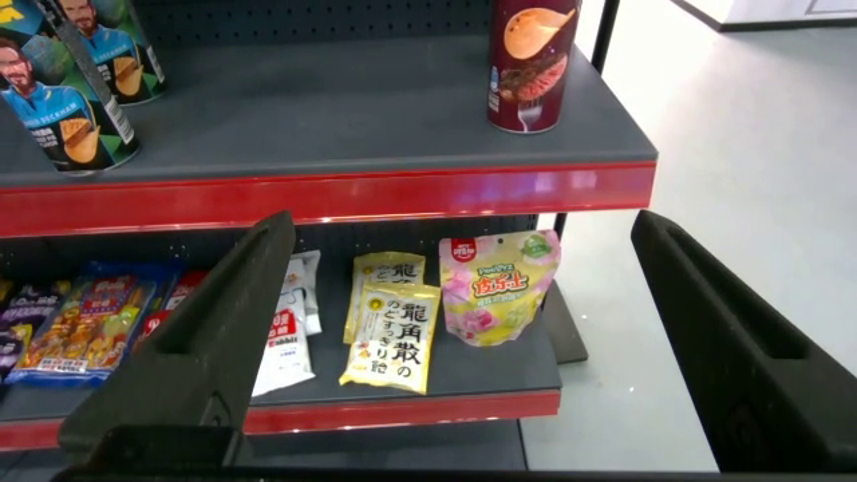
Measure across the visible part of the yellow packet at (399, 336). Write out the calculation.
True size ~ 12.3 cm
Edges: (359, 330), (431, 342)
Size in pixels = sqrt((431 - 359)**2 + (342 - 330)**2) = 73 px
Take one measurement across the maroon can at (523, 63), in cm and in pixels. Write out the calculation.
True size ~ 6.1 cm
Edges: (492, 61), (566, 68)
Size in pixels = sqrt((566 - 492)**2 + (68 - 61)**2) = 74 px
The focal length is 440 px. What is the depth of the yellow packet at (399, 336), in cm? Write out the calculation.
Depth = focal length * true size / size in pixels = 440 * 12.3 / 73 = 74.1 cm
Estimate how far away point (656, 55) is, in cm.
268.8
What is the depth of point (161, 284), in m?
0.775
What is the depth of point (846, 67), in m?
2.598
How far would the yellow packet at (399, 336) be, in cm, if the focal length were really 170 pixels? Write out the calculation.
Depth = focal length * true size / size in pixels = 170 * 12.3 / 73 = 28.6 cm
